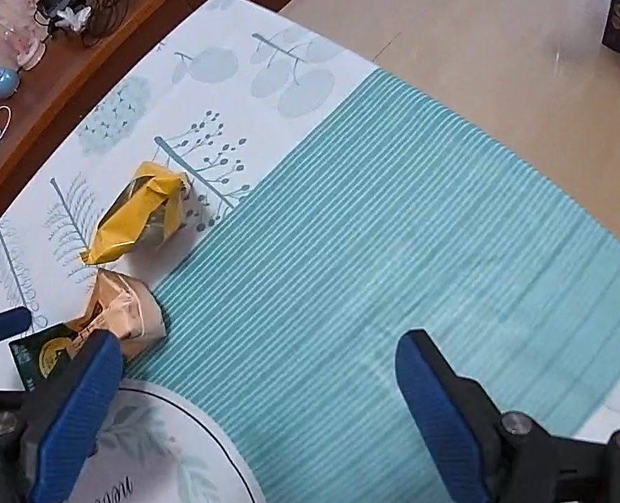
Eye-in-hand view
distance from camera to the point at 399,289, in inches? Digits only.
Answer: 9
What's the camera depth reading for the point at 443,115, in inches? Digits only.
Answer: 10
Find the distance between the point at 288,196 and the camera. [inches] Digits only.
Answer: 10
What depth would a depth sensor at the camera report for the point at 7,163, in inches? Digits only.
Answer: 38
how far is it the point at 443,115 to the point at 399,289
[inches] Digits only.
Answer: 4
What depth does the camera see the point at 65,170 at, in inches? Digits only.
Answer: 14
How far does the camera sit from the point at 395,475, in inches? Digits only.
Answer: 7
